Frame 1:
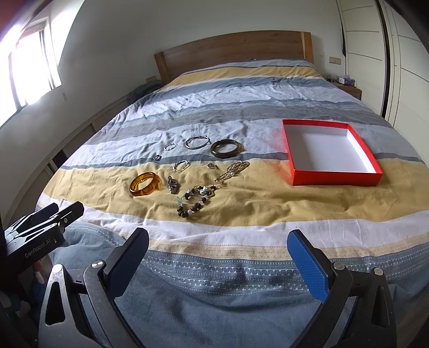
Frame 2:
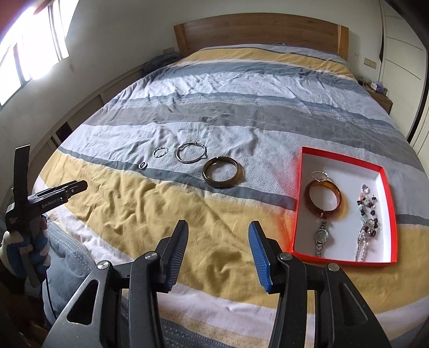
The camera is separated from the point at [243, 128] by 15.7 in.
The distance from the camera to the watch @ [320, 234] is 8.4 in.
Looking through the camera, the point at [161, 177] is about 13.2 in away.
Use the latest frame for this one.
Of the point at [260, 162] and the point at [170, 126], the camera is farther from the point at [170, 126].
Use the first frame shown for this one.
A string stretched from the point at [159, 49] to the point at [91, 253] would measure 88.6 in.
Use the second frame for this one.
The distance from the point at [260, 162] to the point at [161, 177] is 8.2 in.
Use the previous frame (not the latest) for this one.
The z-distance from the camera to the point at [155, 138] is 21.3 in.
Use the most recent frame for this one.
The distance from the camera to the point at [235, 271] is 8.2 in.
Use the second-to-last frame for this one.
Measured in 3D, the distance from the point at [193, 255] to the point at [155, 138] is 18.0 in.
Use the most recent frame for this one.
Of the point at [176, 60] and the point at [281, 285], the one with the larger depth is the point at [176, 60].
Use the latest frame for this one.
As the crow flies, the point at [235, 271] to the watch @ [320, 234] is 5.7 in.
